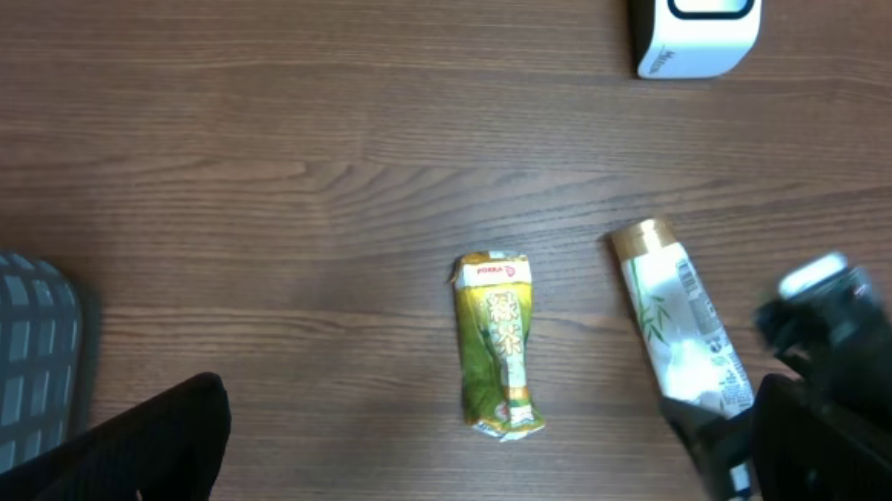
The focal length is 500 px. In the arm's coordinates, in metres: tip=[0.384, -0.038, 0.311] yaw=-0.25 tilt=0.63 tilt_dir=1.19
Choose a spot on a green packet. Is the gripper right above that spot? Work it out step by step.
Green packet: pixel (495, 286)
Where the gripper would land: (445, 332)
Error right in the image ≈ 0.035 m
Error up in the image ≈ 0.035 m
Image right, in the arm's axes = (cos(yaw), sin(yaw)) = (cos(-0.25), sin(-0.25)) = (0.969, -0.247)
Image up, in the arm's axes = (-sin(yaw), cos(yaw)) = (0.247, 0.969)
Move = error right × image right + error up × image up = 0.035 × (0.969, -0.247) + 0.035 × (0.247, 0.969) = (0.043, 0.025) m
New position = tip + move = (0.384, -0.038) + (0.043, 0.025) = (0.427, -0.013) m
Length of the move = √(0.043² + 0.025²) = 0.050 m
Lined up (within 0.02 m)? 0.050 ≥ 0.02, so no
